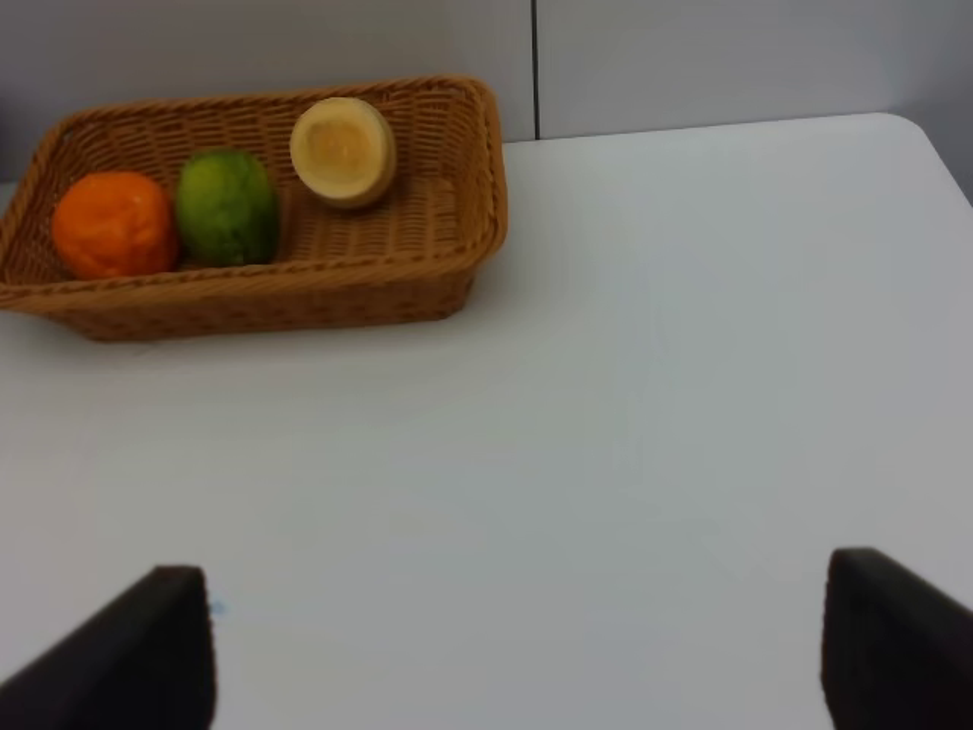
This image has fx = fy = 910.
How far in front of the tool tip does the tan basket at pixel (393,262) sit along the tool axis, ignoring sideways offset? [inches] 15in
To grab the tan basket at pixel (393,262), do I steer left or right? Left
